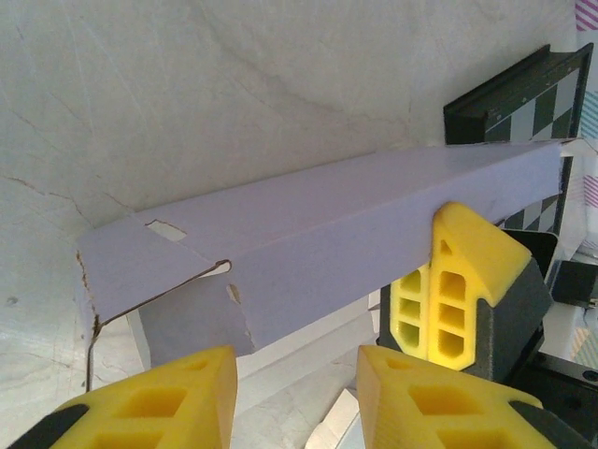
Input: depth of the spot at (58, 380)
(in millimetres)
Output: The camera is 216 millimetres from the spot at (58, 380).
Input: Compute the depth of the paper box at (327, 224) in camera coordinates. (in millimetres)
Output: Looks like 114 millimetres.
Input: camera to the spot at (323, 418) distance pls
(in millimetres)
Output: 396 millimetres or so.
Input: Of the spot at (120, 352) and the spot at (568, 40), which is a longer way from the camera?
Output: The spot at (568, 40) is the more distant one.
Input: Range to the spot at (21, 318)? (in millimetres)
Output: Approximately 193 millimetres.
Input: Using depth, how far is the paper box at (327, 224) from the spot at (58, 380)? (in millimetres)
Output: About 204 millimetres, straight-line.
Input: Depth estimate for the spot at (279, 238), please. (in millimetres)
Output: Around 107 millimetres.
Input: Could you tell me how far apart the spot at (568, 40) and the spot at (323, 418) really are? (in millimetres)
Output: Roughly 509 millimetres in a straight line.
